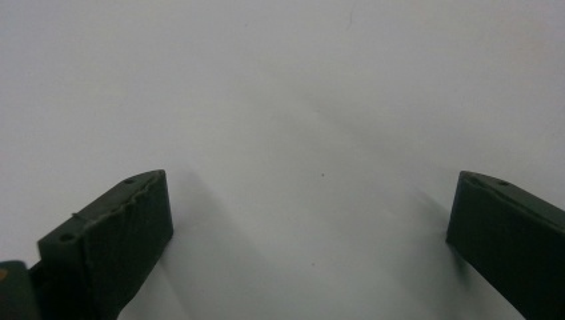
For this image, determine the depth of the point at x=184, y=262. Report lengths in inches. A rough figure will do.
Approximately 4 in.
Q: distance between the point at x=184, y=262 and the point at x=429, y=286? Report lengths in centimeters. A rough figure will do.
roughly 10 cm
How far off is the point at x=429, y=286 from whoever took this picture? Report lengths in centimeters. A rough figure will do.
The point at x=429, y=286 sits about 11 cm away.
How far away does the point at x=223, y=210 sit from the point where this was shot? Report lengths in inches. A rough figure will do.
Roughly 5 in.
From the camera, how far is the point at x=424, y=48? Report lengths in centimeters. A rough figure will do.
Maybe 15 cm.
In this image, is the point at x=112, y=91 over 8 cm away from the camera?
yes
